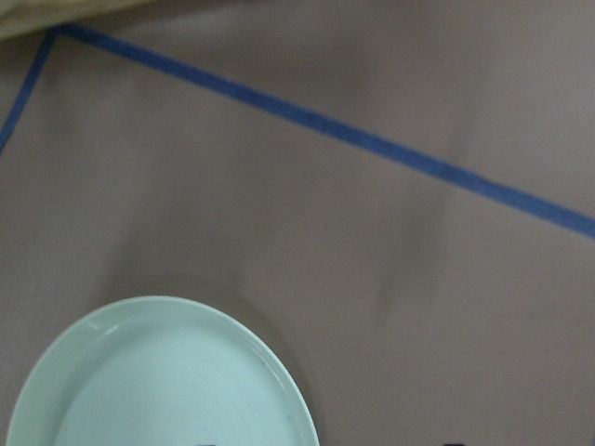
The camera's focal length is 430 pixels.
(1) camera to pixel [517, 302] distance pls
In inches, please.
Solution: 9.1 in
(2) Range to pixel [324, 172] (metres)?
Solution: 0.257 m
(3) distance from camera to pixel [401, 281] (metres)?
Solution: 0.242 m
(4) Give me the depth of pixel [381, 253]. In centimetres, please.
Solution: 24.6 cm
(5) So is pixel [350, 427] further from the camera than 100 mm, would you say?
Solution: yep
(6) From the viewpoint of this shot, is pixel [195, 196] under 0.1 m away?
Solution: nope
